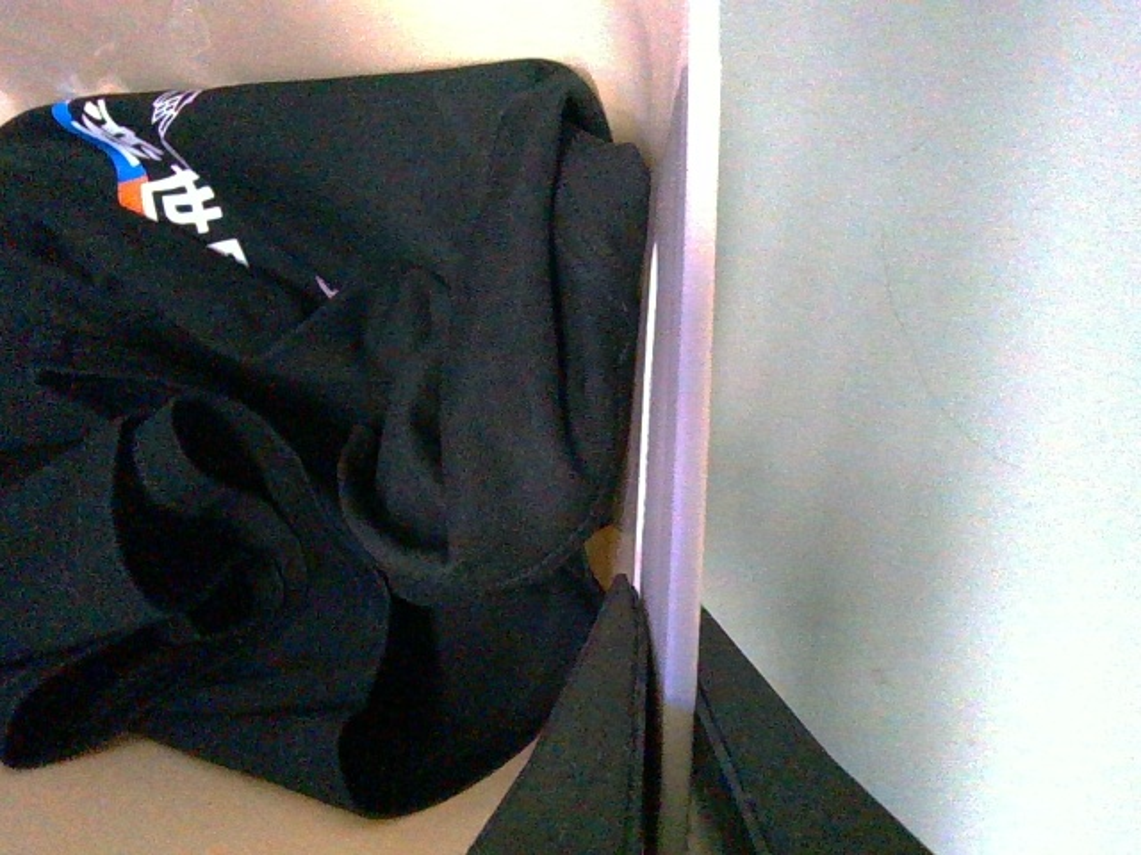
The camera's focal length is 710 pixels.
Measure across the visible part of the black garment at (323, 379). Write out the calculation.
Physical span ~ 22.1 cm
Edge pixels: (323, 82), (323, 798)
Span in pixels = 798 - 82 = 716 px
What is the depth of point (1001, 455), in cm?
33.0
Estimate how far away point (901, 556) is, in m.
0.329
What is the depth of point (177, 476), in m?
0.227
